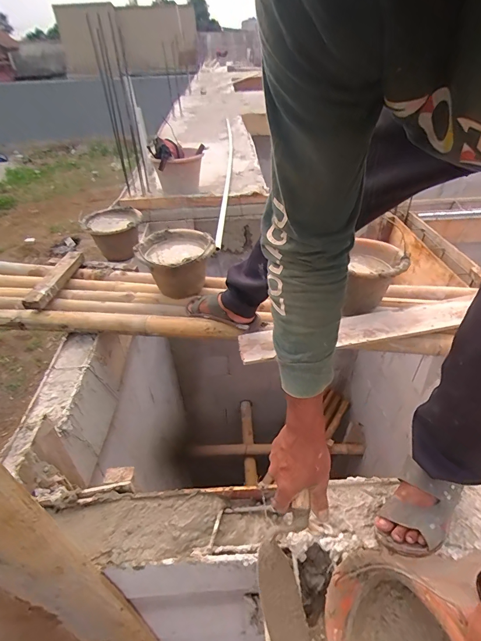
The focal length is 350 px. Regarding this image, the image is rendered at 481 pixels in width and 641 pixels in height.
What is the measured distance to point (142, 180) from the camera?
192.1 centimetres

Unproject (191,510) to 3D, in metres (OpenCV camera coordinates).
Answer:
(-0.096, 0.378, 0.692)

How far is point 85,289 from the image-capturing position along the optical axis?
126.3cm

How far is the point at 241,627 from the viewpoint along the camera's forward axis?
98.2cm

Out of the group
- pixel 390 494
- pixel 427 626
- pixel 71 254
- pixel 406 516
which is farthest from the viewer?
pixel 71 254

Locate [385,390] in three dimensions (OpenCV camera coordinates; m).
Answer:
(0.830, 0.403, 2.001)

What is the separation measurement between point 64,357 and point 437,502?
1.030 m

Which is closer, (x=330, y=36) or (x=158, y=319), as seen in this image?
(x=330, y=36)

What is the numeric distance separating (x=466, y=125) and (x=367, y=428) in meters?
2.390

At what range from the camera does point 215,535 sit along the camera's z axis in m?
0.669

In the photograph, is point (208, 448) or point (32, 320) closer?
point (32, 320)

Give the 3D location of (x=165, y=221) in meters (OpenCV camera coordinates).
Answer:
(-0.391, -0.512, 1.810)

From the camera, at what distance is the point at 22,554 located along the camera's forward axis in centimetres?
53.1

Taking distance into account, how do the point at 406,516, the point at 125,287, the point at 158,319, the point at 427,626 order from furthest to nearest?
the point at 125,287
the point at 158,319
the point at 406,516
the point at 427,626

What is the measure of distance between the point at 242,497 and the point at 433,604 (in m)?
0.409

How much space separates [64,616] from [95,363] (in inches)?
24.13

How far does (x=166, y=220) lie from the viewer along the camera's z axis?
181.9 cm

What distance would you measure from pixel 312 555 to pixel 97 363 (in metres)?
0.798

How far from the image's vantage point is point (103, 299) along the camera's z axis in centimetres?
122.0

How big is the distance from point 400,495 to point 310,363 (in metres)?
0.431

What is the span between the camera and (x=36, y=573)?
58.0 cm

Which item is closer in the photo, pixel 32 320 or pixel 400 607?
pixel 400 607

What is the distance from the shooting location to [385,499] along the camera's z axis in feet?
2.287
